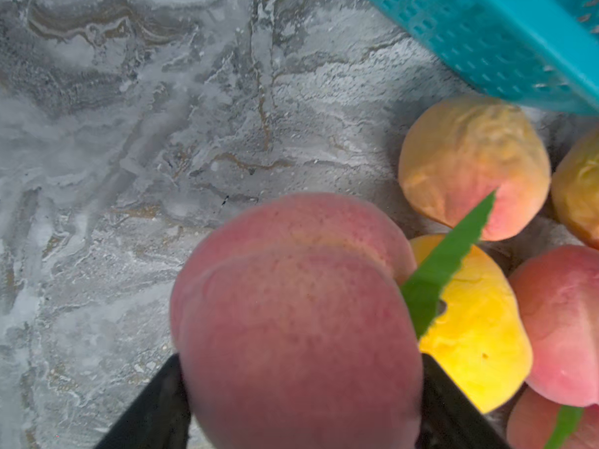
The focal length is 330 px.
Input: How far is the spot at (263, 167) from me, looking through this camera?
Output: Somewhere near 7.6 inches.
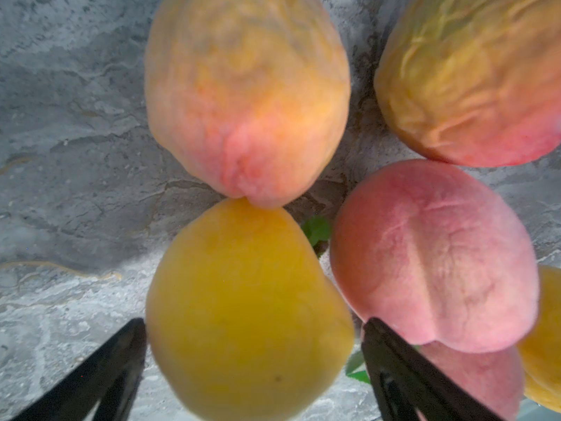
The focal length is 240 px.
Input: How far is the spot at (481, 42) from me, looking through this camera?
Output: Somewhere near 3.0 inches.
